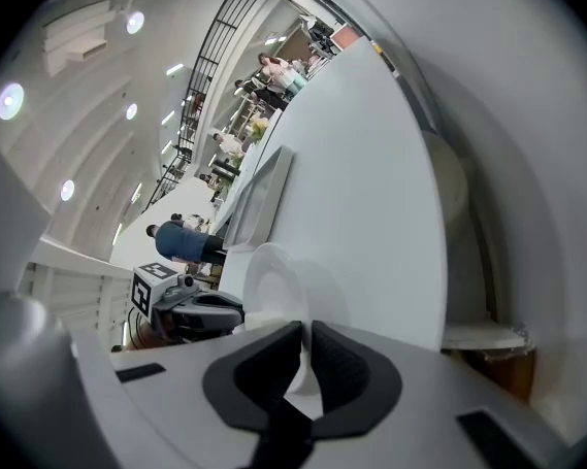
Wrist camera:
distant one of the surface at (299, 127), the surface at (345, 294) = surface at (299, 127)
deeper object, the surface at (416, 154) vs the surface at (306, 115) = surface at (306, 115)
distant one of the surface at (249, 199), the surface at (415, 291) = surface at (249, 199)
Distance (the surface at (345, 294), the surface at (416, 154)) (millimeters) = 139
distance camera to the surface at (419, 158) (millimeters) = 100
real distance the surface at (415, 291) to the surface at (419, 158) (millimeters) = 106
